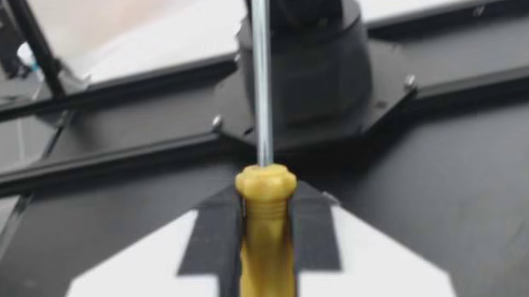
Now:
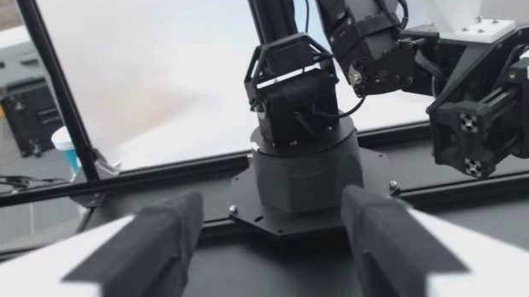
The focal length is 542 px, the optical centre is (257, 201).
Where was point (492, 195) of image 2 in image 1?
[527, 91]
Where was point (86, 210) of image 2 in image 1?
[53, 131]
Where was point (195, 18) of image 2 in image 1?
out of view
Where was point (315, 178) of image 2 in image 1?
[313, 78]
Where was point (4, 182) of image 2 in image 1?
out of view
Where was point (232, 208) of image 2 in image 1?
[216, 121]
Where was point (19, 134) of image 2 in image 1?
[1, 55]
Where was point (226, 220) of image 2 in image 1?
[209, 135]
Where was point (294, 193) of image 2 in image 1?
[288, 99]
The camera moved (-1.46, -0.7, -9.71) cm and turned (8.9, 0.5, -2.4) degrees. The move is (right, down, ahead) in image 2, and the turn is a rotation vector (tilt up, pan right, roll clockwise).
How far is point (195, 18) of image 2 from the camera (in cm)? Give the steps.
Match in image 1: out of view, so can't triangulate
Estimated depth ≈ 73.8 cm
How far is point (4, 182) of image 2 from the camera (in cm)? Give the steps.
Match in image 1: out of view, so can't triangulate
Estimated depth ≈ 83.2 cm
